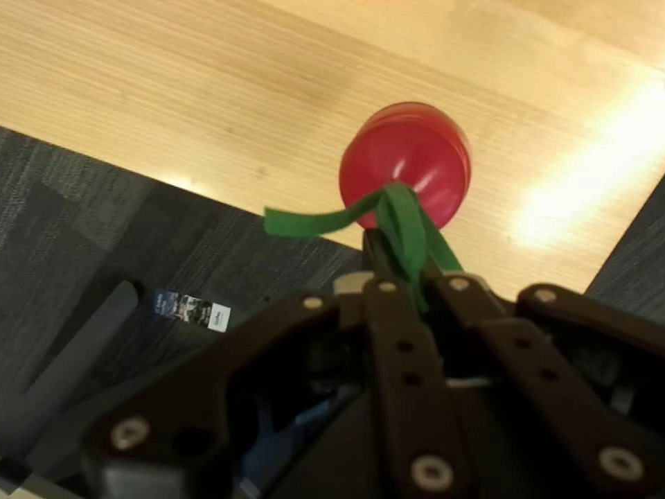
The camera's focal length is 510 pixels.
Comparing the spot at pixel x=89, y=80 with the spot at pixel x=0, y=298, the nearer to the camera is the spot at pixel x=89, y=80.
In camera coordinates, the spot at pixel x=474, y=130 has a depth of 32.3 centimeters.
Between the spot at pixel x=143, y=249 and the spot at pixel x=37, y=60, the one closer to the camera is the spot at pixel x=37, y=60.
